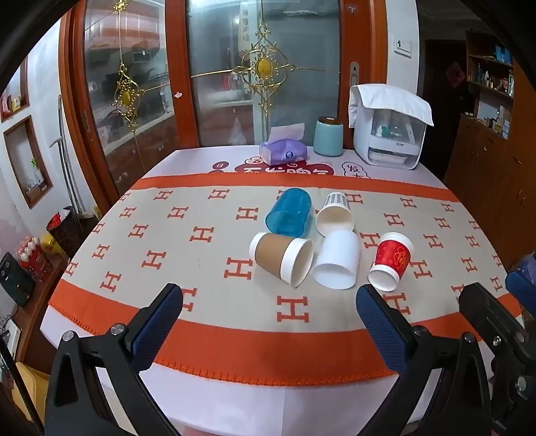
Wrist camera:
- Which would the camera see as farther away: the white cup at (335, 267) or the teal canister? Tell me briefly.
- Farther: the teal canister
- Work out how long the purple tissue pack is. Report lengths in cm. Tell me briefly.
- 15.5 centimeters.
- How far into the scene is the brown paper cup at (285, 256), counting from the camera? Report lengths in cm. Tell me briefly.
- 27.7 centimeters or so.
